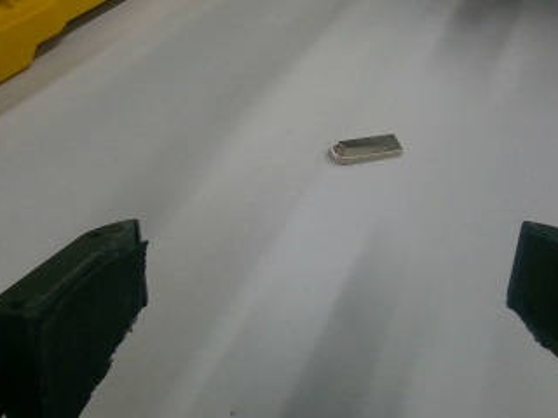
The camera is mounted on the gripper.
From the viewpoint of this photo, the spot at pixel 222,192 is 17.9cm away.
From where the picture was taken, the spot at pixel 105,209 is about 16.9cm away.
The range from the camera to the spot at pixel 156,338 is 14.2cm.
The depth of the spot at pixel 290,350 is 14.3cm.
In this photo, of the spot at pixel 239,148 and the spot at pixel 333,356, the one closer to the camera is the spot at pixel 333,356.
The direct distance between the spot at pixel 499,366 and the spot at pixel 156,338 works out to 13.4cm.
The depth of the spot at pixel 499,366 is 14.5cm.
